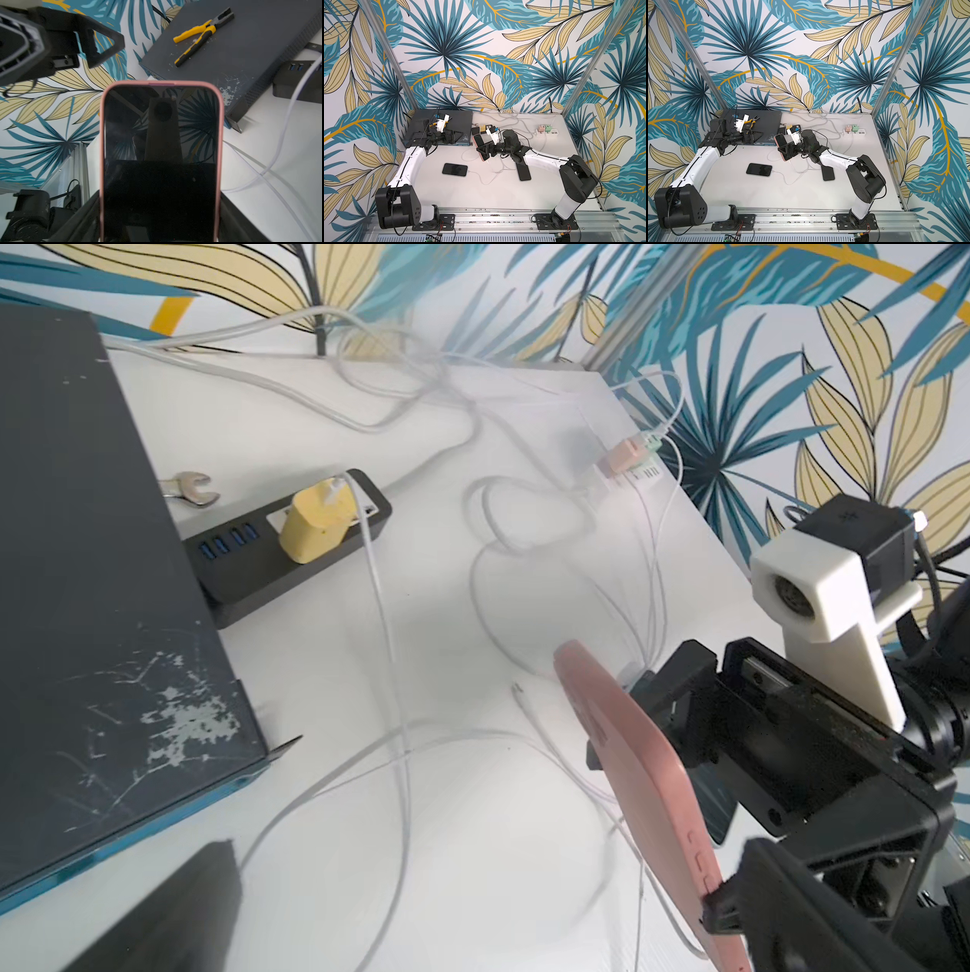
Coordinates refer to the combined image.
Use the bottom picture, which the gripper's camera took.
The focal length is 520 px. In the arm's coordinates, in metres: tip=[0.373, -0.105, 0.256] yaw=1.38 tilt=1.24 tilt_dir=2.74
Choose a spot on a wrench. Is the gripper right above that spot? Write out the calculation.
Wrench: at (190, 486)
Where the gripper would land: (228, 970)
Offset right in the image ~ -0.106 m
Offset up in the image ~ 0.253 m
Image right, in the arm's axes = (cos(yaw), sin(yaw)) = (cos(1.38), sin(1.38)) = (0.190, 0.982)
Image up, in the arm's axes = (-sin(yaw), cos(yaw)) = (-0.982, 0.190)
Move = offset right * image right + offset up * image up = -0.106 * (0.190, 0.982) + 0.253 * (-0.982, 0.190) = (-0.269, -0.056) m
New position = tip + move = (0.373, -0.105) + (-0.269, -0.056) = (0.104, -0.161) m
Length of the move = sqrt((-0.269)**2 + (-0.056)**2) = 0.275 m
Lined up (within 0.02 m)? 0.275 >= 0.02, so no
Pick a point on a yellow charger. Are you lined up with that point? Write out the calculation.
Yellow charger: at (311, 524)
Where the gripper would land: (228, 970)
Offset right in the image ~ -0.028 m, ignoring height (the point only appears right of the landing spot because of the viewpoint)
Offset up in the image ~ 0.204 m
Image right, in the arm's axes = (cos(yaw), sin(yaw)) = (cos(1.38), sin(1.38)) = (0.190, 0.982)
Image up, in the arm's axes = (-sin(yaw), cos(yaw)) = (-0.982, 0.190)
Move = offset right * image right + offset up * image up = -0.028 * (0.190, 0.982) + 0.204 * (-0.982, 0.190) = (-0.206, 0.011) m
New position = tip + move = (0.373, -0.105) + (-0.206, 0.011) = (0.167, -0.094) m
Length of the move = sqrt((-0.206)**2 + 0.011**2) = 0.206 m
Lined up (within 0.02 m)? 0.206 >= 0.02, so no
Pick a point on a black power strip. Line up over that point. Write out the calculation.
Black power strip: at (260, 572)
Where the gripper would land: (228, 970)
Offset right in the image ~ -0.045 m, ignoring height (the point only appears right of the landing spot because of the viewpoint)
Offset up in the image ~ 0.190 m
Image right, in the arm's axes = (cos(yaw), sin(yaw)) = (cos(1.38), sin(1.38)) = (0.190, 0.982)
Image up, in the arm's axes = (-sin(yaw), cos(yaw)) = (-0.982, 0.190)
Move = offset right * image right + offset up * image up = -0.045 * (0.190, 0.982) + 0.190 * (-0.982, 0.190) = (-0.195, -0.008) m
New position = tip + move = (0.373, -0.105) + (-0.195, -0.008) = (0.178, -0.113) m
Length of the move = sqrt((-0.195)**2 + (-0.008)**2) = 0.195 m
Lined up before moving (within 0.02 m)? 0.195 >= 0.02, so no
